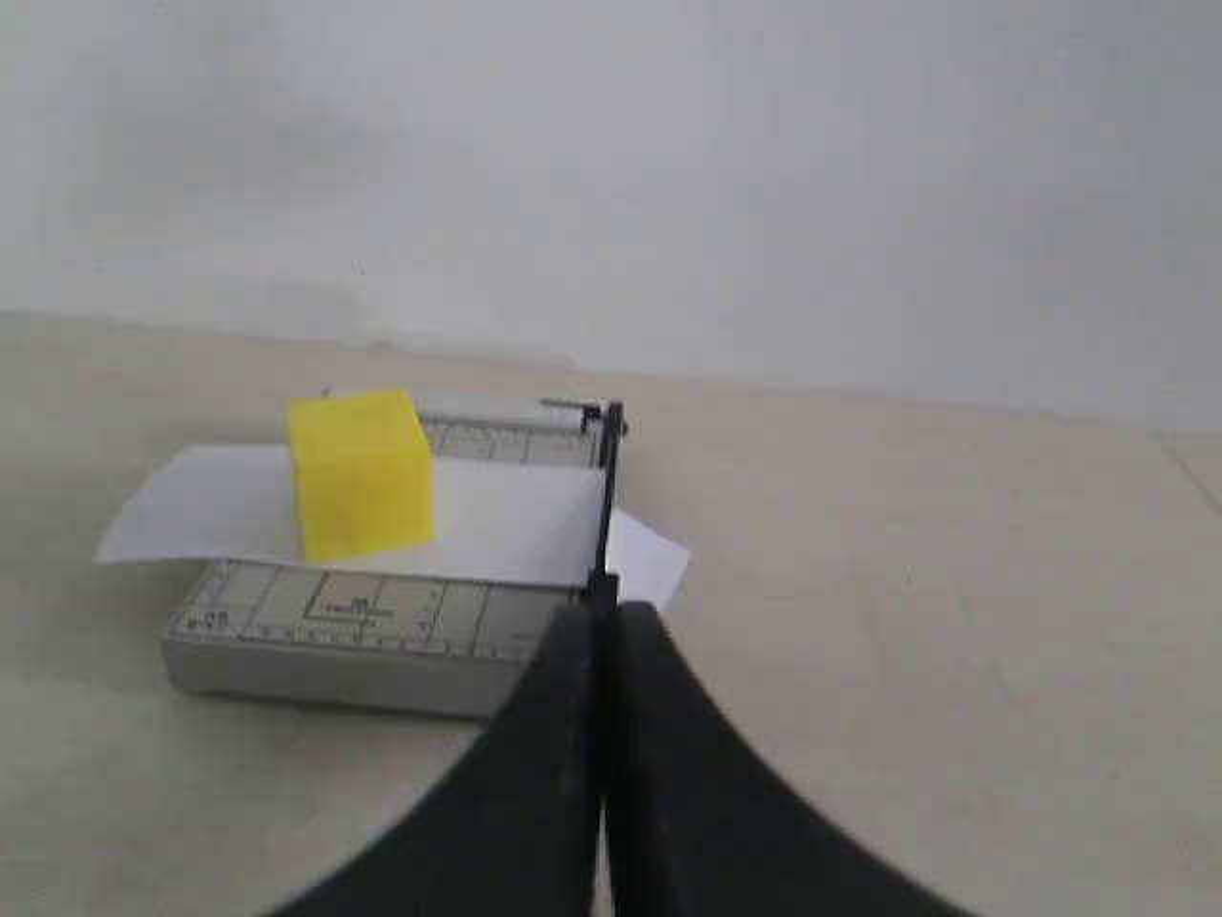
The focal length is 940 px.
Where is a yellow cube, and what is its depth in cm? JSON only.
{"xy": [363, 459], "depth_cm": 43.6}
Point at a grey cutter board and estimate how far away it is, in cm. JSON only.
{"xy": [443, 648], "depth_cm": 41.2}
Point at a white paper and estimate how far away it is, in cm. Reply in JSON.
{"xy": [516, 524], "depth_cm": 49.3}
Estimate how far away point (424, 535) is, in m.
0.473
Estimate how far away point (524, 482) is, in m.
0.527
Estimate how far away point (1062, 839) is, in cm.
38.9
